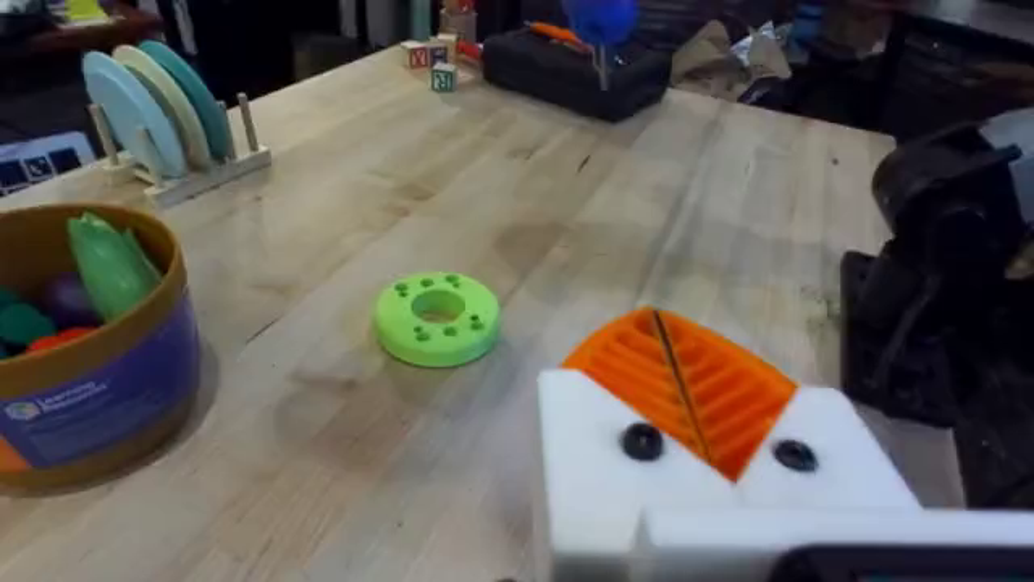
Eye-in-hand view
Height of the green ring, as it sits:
2.2 cm
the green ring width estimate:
8.6 cm
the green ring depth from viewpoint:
42.7 cm
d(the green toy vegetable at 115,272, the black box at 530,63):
61.8 cm
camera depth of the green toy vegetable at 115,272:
31.4 cm
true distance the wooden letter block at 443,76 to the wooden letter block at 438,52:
11.3 cm
